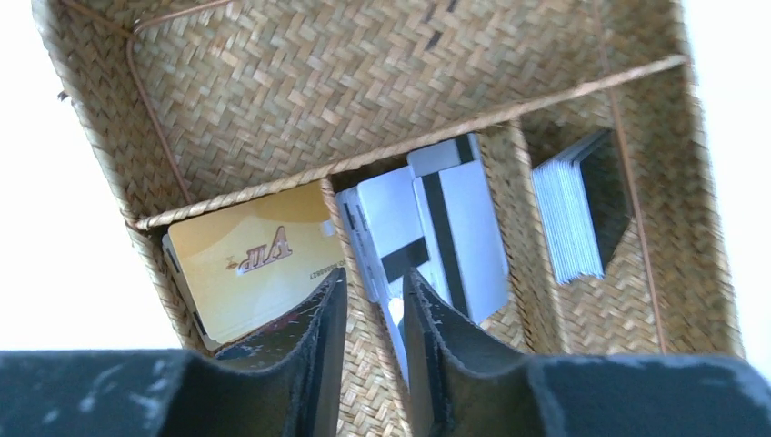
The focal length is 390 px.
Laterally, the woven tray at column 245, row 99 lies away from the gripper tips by 7.2 centimeters to the left.
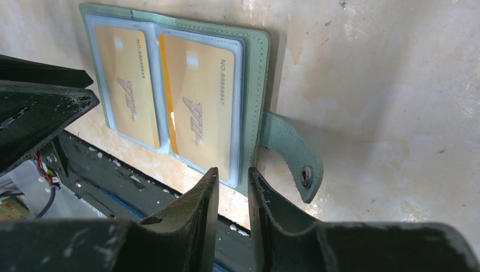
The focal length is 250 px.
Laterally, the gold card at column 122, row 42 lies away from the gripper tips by 7.4 centimeters to the left.
